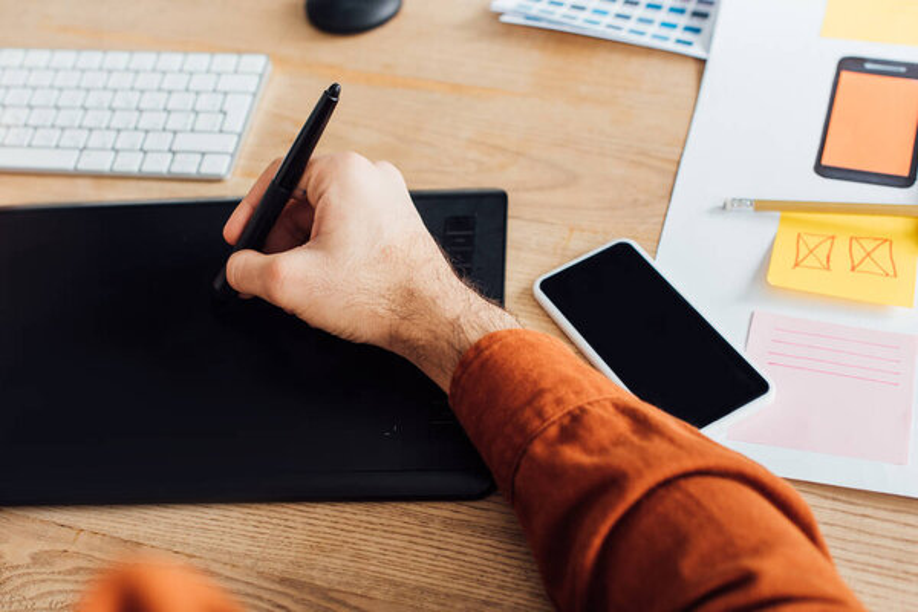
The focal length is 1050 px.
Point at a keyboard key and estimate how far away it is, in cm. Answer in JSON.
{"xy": [204, 143], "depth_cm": 70.4}
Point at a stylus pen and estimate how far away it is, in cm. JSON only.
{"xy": [282, 184], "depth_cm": 59.9}
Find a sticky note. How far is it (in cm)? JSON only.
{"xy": [833, 389], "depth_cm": 56.6}
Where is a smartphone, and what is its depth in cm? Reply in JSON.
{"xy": [652, 338], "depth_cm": 58.1}
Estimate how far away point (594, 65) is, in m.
0.73
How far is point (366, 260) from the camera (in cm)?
59.5
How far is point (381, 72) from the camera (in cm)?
74.6
